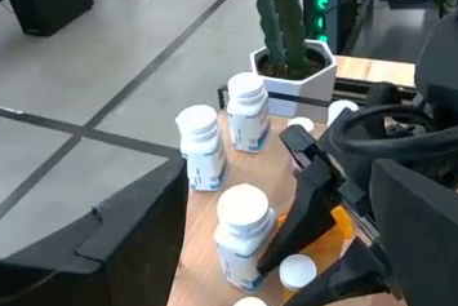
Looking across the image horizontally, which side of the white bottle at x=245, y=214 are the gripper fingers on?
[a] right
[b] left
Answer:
[a]
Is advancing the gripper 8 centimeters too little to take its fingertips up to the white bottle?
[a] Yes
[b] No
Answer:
[a]
